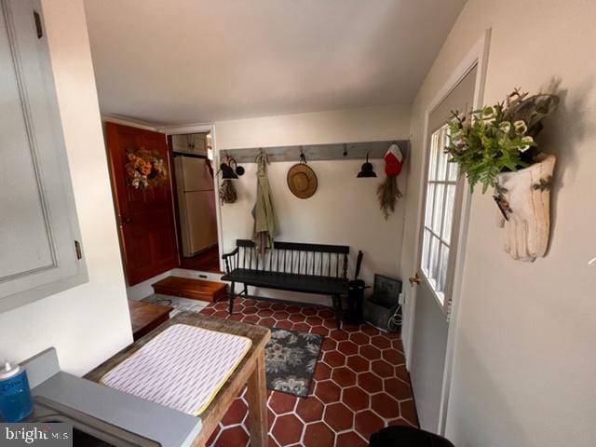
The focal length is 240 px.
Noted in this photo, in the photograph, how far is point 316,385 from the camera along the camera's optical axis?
72.9 inches

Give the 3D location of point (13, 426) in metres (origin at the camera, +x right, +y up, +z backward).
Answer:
(-0.72, -0.52, -0.60)

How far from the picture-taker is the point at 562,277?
1.56ft

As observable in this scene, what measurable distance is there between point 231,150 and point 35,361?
2.65 metres

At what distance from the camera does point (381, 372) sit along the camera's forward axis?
1.98 metres

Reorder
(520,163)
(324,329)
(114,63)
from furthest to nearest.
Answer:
(324,329) → (114,63) → (520,163)

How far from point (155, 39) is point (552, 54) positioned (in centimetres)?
163

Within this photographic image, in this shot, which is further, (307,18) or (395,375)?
(395,375)

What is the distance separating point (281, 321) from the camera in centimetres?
270

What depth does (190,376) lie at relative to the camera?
2.80ft

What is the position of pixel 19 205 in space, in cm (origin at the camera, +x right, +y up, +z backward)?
(-70, 5, -60)

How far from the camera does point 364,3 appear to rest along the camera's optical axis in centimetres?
101

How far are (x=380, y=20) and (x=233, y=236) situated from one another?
275 centimetres

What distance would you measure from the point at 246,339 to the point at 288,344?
1.41 metres

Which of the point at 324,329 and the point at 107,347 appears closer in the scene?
the point at 107,347

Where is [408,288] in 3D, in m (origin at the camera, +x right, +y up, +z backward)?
(1.01, -0.59, -2.16)

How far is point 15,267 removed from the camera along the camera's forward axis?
585 mm

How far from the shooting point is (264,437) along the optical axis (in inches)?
48.3

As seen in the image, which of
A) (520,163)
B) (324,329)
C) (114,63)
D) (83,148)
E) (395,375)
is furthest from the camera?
(324,329)

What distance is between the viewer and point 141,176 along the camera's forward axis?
2.85m

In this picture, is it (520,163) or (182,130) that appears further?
(182,130)

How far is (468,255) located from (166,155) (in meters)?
3.57

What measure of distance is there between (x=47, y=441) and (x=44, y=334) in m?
0.33
